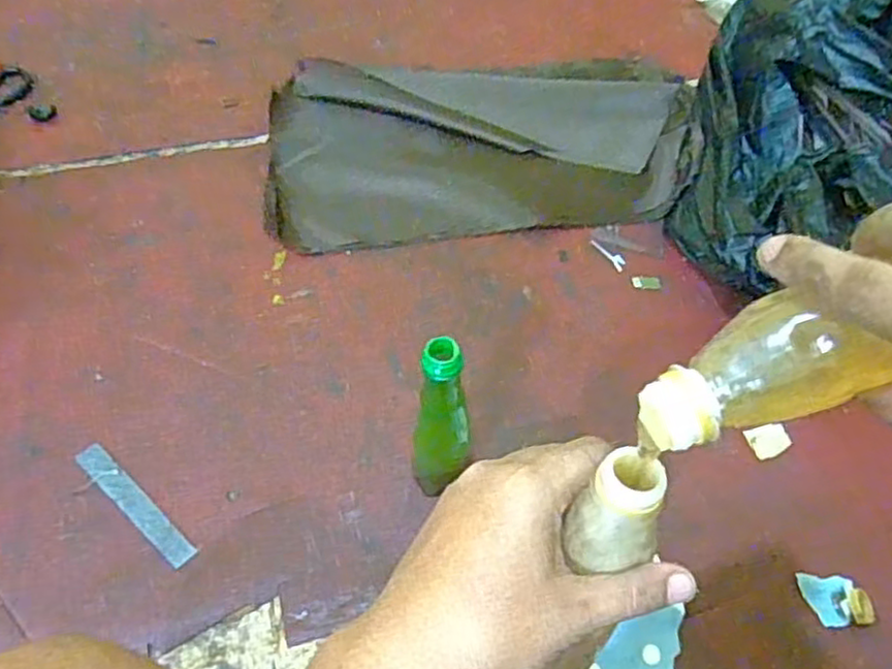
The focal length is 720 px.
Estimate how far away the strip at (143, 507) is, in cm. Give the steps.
Endpoints: (82, 450), (188, 561)
Physical span ≈ 14.1 cm
Span in pixels = √((188 − 82)² + (561 − 450)²) = 153 px
Distance = focal length × physical span ÷ span in pixels = 720 × 14.1 ÷ 153 = 66.4 cm
